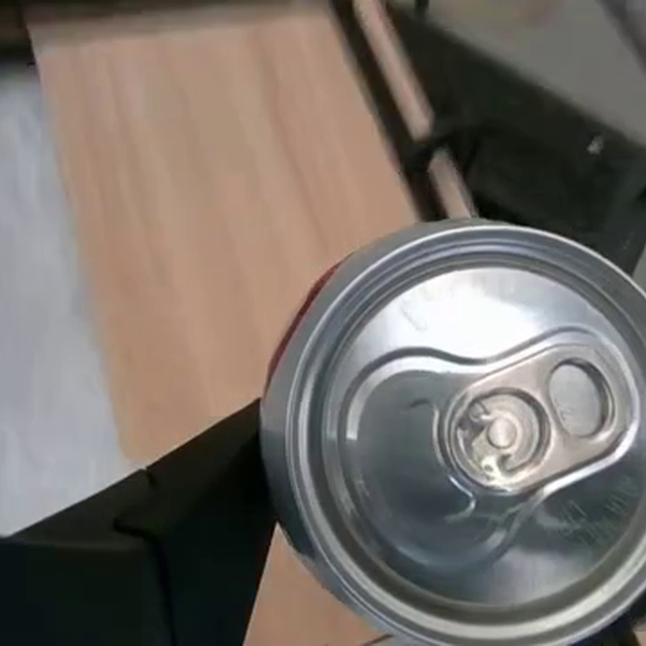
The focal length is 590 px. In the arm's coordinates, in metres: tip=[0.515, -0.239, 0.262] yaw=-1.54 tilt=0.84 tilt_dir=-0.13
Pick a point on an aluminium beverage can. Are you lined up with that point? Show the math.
Aluminium beverage can: at (480, 431)
Going straight down, the gripper lands at: (459, 425)
Gap right in the image ≈ -0.005 m (measured parallel to the ground, though from here the point appears right of the landing spot)
Gap up in the image ≈ -0.010 m
Image right, in the arm's axes = (cos(yaw), sin(yaw)) = (cos(-1.54), sin(-1.54)) = (0.031, -1.000)
Image up, in the arm's axes = (-sin(yaw), cos(yaw)) = (1.000, 0.031)
Move = gap right × image right + gap up × image up = -0.005 × (0.031, -1.000) + (-0.010) × (1.000, 0.031) = (-0.010, 0.005) m
Target = tip + move = (0.515, -0.239) + (-0.010, 0.005) = (0.505, -0.234) m
Length of the move = √((-0.010)² + 0.005²) = 0.011 m
Lined up (within 0.02 m)? 0.011 < 0.02, so yes
